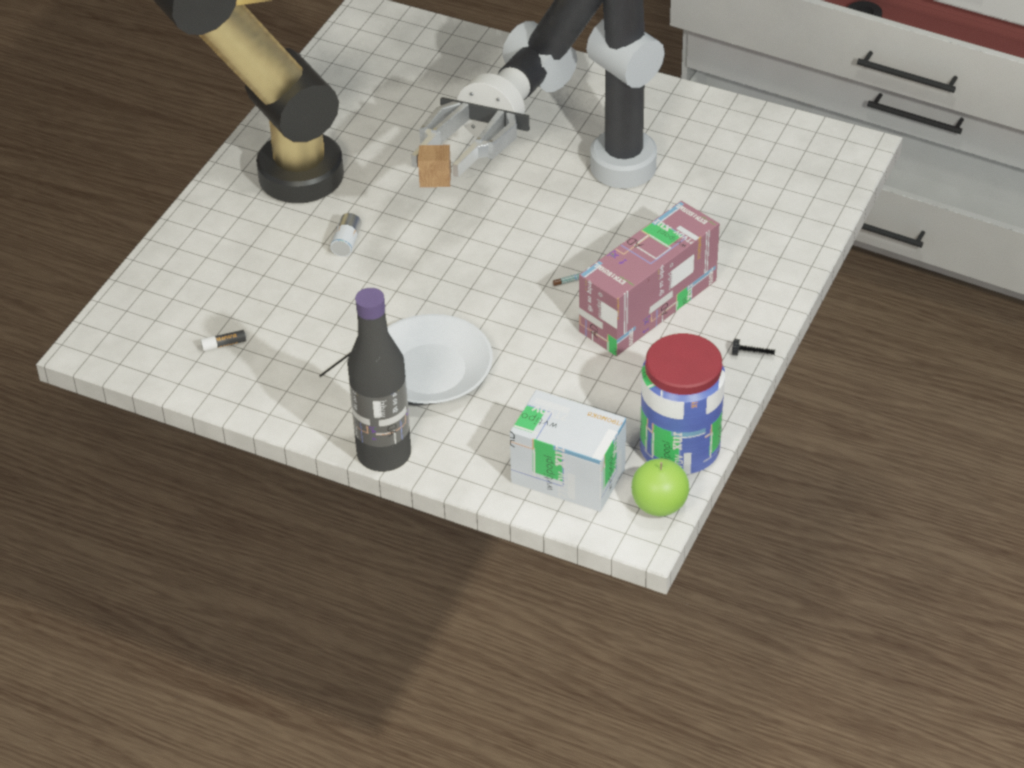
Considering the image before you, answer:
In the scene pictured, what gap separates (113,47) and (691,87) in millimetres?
1939

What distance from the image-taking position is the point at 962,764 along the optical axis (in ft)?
10.88

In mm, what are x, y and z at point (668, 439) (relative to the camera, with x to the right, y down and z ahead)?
(165, 58, 2416)

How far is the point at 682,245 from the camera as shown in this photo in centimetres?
257.7

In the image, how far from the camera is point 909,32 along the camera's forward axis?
142.27 inches

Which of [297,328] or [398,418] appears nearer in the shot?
[398,418]

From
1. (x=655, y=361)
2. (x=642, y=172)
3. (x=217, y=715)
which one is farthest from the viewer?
(x=217, y=715)

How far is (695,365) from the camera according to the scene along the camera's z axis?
2.38 metres

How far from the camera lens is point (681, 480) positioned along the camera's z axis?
238.9 centimetres

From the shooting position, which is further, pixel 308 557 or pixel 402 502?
pixel 308 557

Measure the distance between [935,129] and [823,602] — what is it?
84.2 centimetres

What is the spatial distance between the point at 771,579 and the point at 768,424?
1.083ft

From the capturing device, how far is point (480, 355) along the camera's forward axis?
2.57 m

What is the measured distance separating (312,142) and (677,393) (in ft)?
2.07

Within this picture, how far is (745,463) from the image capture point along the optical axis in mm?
3734

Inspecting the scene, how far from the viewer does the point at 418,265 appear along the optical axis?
2697 mm

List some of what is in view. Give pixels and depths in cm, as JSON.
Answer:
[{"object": "bottle", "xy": [378, 388], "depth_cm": 237.8}, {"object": "box", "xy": [648, 277], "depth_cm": 254.6}]

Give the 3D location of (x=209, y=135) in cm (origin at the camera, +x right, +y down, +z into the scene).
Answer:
(-57.3, -47.1, 434.7)
